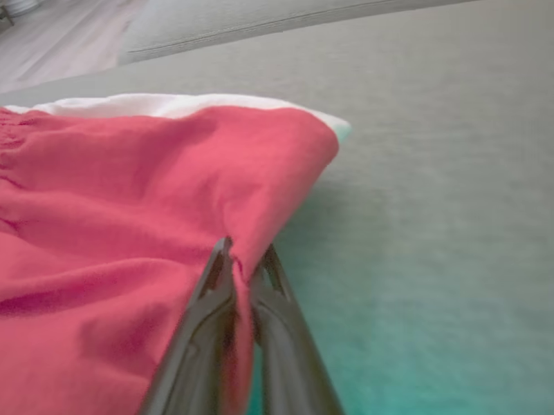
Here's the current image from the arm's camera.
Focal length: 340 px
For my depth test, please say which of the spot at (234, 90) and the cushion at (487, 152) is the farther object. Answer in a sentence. The spot at (234, 90) is deeper.
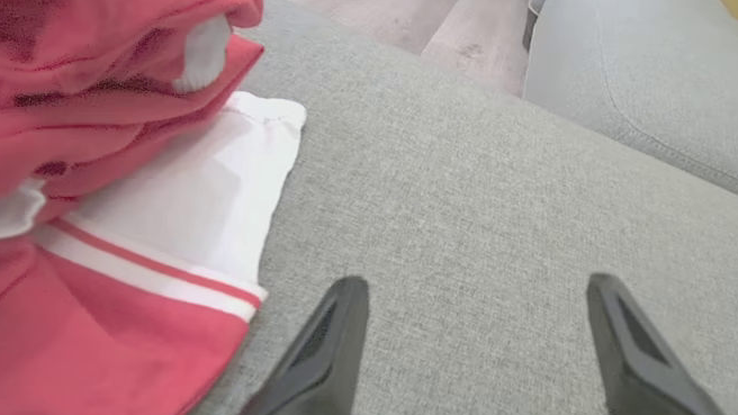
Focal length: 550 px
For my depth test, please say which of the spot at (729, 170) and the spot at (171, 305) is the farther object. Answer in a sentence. The spot at (729, 170) is deeper.
